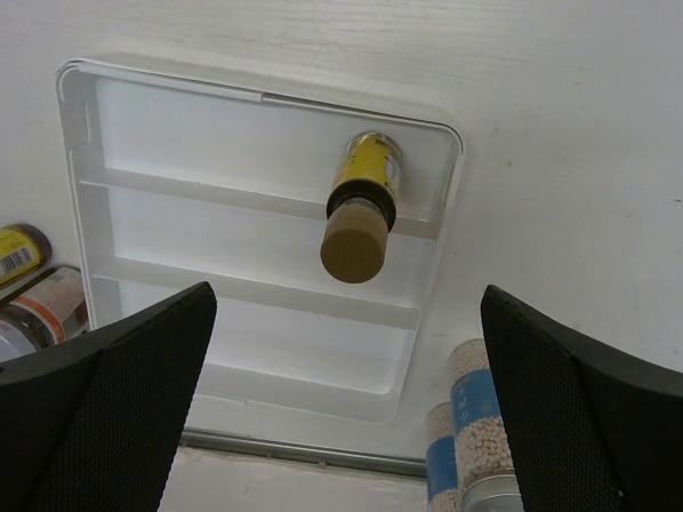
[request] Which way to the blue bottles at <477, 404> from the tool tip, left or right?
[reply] right
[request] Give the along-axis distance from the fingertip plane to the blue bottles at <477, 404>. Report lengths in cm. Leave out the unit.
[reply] 3.4
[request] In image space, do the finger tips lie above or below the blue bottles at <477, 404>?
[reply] above
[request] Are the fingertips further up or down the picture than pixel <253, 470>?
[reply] up
